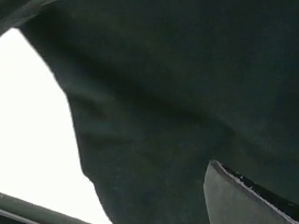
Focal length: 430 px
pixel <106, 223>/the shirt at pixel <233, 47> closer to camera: the shirt at pixel <233, 47>
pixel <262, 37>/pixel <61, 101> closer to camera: pixel <262, 37>
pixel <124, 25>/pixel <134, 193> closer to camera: pixel <124, 25>
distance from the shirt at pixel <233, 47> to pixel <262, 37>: 1.2 cm
